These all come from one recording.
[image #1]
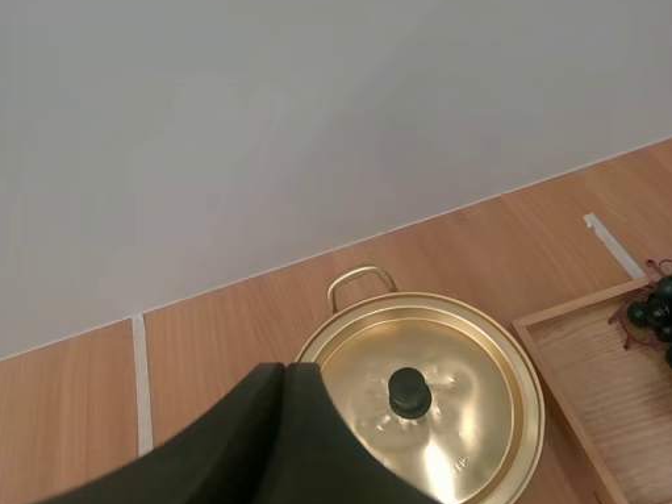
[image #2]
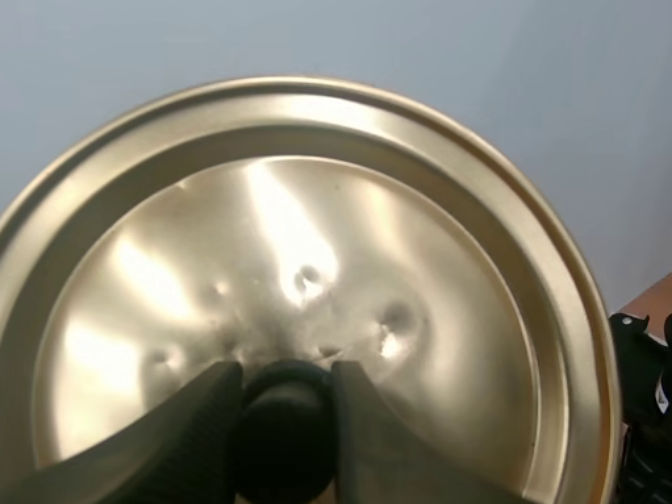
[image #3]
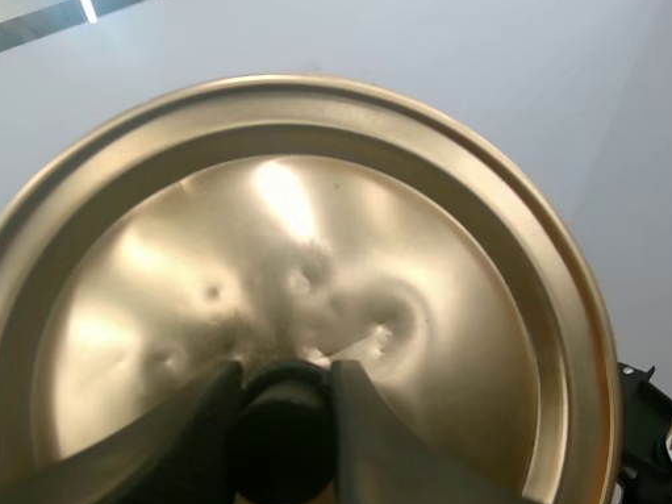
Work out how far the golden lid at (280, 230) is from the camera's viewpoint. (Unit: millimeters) 137 millimetres
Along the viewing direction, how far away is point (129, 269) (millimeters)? 137 millimetres
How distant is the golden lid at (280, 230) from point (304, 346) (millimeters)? 32 millimetres
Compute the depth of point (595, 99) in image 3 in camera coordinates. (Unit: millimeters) 567 millimetres
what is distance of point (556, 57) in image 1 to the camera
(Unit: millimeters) 416 millimetres
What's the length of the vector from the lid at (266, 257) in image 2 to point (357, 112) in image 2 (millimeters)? 46 millimetres
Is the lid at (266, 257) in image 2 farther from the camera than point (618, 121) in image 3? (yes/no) no
